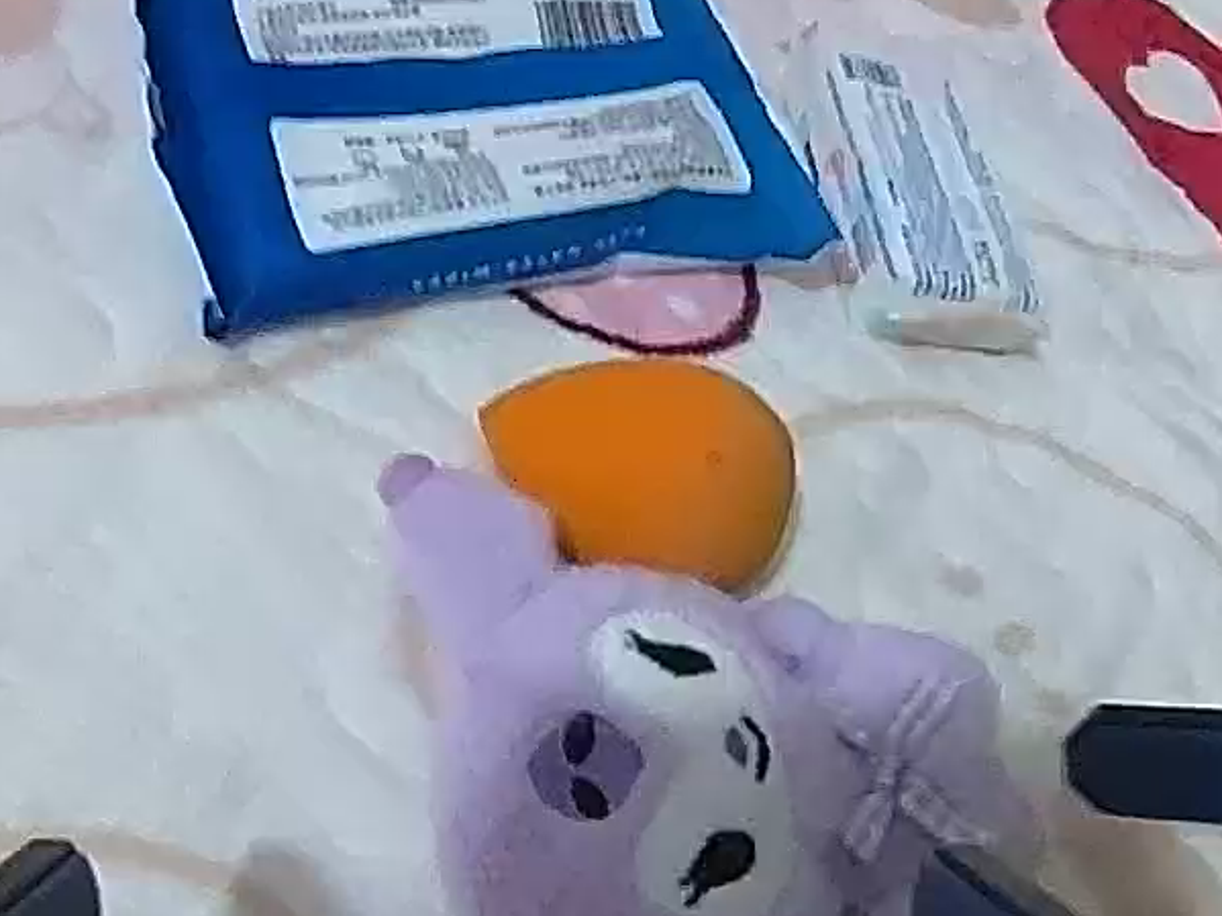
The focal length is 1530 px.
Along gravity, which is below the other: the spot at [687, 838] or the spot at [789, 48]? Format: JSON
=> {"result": "spot at [789, 48]"}
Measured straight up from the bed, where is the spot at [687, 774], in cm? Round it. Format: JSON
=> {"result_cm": 3}
